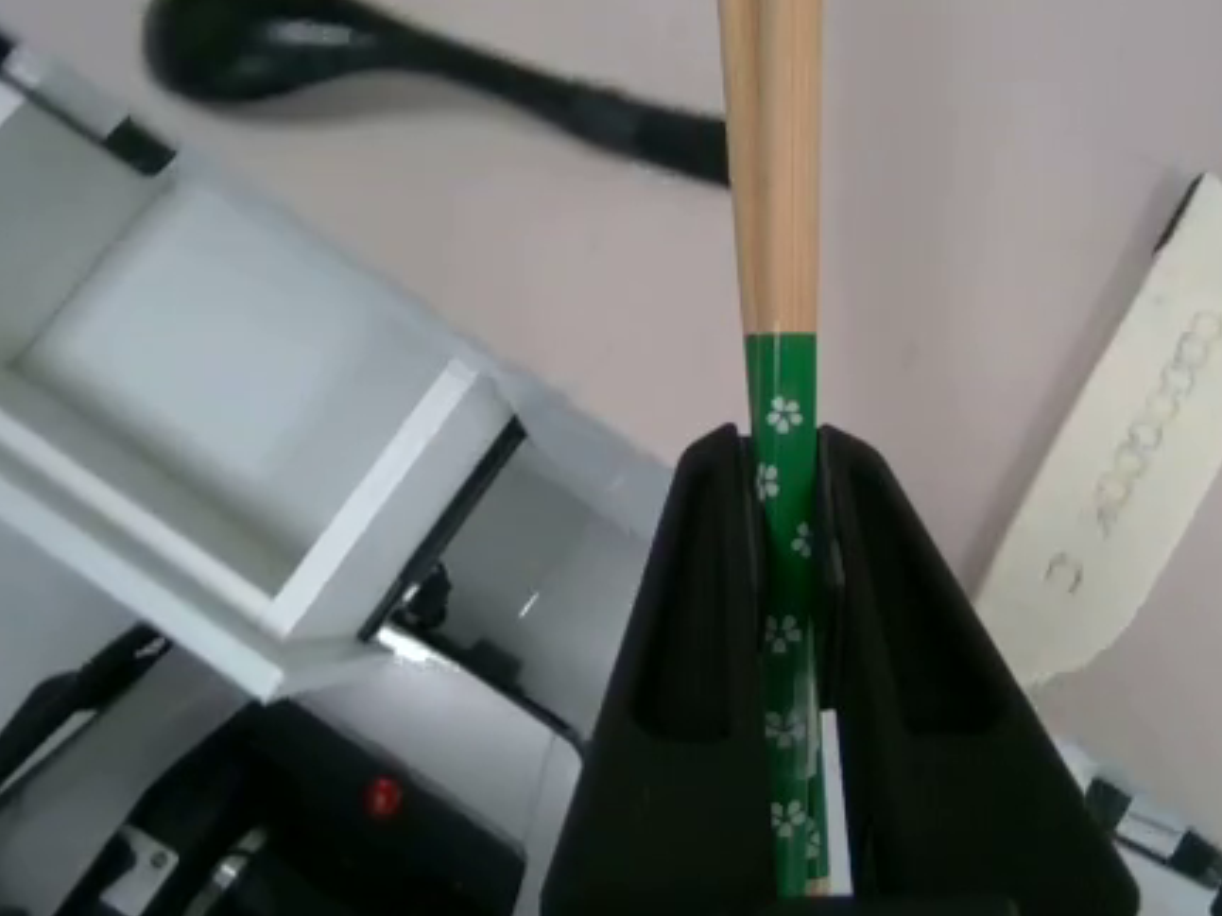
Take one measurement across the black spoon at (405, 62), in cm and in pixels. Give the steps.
Actual span ≈ 12.5 cm
Opposite edges: (145, 21), (635, 99)
Span in the image = √((635 − 145)² + (99 − 21)²) = 496 px
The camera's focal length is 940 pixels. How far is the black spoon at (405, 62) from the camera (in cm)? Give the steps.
Depth = focal length × actual span ÷ span in the image = 940 × 12.5 ÷ 496 = 23.7 cm
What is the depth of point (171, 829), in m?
0.740
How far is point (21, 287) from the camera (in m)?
0.603
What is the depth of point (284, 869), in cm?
74.5
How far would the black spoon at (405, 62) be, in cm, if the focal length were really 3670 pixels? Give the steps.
Depth = focal length × actual span ÷ span in the image = 3670 × 12.5 ÷ 496 = 92.5 cm
